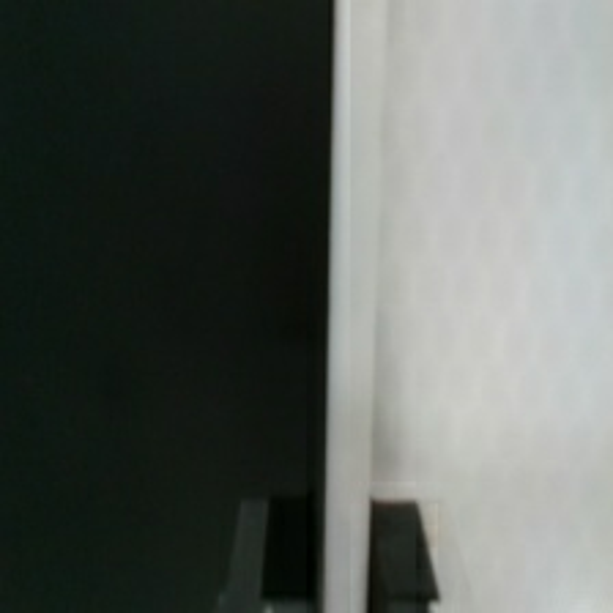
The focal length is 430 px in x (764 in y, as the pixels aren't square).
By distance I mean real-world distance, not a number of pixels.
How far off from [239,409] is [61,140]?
51 mm

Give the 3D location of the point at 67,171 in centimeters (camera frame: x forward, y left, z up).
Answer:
(9.5, 5.4, 1.6)

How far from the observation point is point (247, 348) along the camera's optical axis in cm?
9.8

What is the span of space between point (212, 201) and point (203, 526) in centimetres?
4.5

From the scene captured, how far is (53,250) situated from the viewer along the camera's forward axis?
0.324 ft

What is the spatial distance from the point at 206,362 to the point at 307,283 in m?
0.03

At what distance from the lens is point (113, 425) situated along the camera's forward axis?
104mm

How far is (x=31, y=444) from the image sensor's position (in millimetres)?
108

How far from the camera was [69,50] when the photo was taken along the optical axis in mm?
91

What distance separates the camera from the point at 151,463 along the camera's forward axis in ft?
0.34

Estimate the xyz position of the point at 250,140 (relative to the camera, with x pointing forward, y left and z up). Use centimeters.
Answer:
(9.0, 1.3, 1.9)

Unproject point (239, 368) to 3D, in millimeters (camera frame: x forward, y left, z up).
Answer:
(98, 16, -9)

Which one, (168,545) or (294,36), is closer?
(294,36)

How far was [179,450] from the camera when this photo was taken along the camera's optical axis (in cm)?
10.3

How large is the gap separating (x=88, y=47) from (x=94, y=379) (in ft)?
0.14

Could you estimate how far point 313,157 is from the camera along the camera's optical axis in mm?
90

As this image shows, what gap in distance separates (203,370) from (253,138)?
32mm

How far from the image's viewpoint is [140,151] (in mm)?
93

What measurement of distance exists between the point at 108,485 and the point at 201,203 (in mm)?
48
